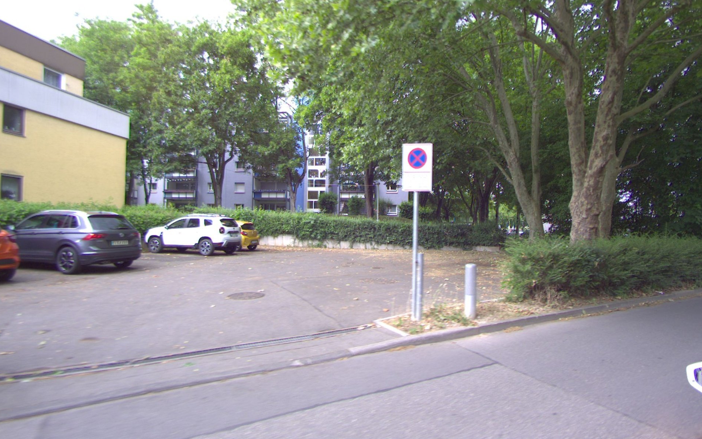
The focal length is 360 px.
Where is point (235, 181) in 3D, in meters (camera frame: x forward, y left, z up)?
(47.62, 15.12, 4.79)

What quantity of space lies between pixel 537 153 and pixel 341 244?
11245 mm

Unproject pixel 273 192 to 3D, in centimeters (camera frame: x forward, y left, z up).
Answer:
(4604, 981, 322)

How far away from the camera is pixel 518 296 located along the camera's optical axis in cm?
627

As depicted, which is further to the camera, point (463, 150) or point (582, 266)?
point (463, 150)

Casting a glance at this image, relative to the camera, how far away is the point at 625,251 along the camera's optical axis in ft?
24.3

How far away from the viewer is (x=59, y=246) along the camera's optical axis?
9654 mm

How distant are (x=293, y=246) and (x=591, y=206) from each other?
14195 millimetres

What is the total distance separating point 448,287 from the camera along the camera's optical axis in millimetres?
7709

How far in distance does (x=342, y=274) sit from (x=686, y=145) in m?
12.3

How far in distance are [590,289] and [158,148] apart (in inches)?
1064

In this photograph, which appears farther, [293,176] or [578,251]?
[293,176]

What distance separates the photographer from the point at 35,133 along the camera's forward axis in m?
15.7

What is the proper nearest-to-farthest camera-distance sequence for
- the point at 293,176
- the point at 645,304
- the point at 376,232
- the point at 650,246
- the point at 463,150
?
the point at 645,304 < the point at 650,246 < the point at 376,232 < the point at 463,150 < the point at 293,176

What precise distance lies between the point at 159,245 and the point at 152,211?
7.74 ft

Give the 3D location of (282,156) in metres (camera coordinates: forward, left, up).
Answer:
(28.55, 5.34, 4.75)

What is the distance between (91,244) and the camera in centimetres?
958

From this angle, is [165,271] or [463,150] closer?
[165,271]

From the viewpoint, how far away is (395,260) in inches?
514

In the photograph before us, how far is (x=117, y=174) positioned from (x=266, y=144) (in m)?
11.7

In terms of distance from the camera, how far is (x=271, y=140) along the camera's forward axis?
28807 mm

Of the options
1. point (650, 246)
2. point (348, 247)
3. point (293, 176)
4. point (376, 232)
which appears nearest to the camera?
point (650, 246)

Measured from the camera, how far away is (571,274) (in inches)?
260
